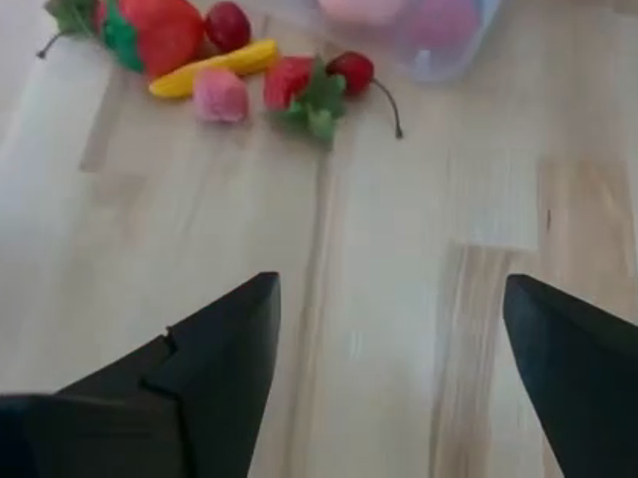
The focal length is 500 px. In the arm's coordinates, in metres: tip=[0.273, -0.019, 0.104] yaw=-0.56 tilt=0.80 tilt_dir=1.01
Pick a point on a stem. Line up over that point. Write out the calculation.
Stem: pixel (377, 83)
Going straight down, the gripper lands at: (373, 366)
Error right in the image ≈ 0.005 m
Error up in the image ≈ 0.137 m
Image right, in the arm's axes = (cos(yaw), sin(yaw)) = (cos(-0.56), sin(-0.56)) = (0.847, -0.531)
Image up, in the arm's axes = (-sin(yaw), cos(yaw)) = (0.531, 0.847)
Move = error right × image right + error up × image up = 0.005 × (0.847, -0.531) + 0.137 × (0.531, 0.847) = (0.077, 0.113) m
New position = tip + move = (0.273, -0.019) + (0.077, 0.113) = (0.350, 0.094) m
Length of the move = √(0.077² + 0.113²) = 0.137 m
Lined up before the move (within 0.02 m)? 0.137 ≥ 0.02, so no
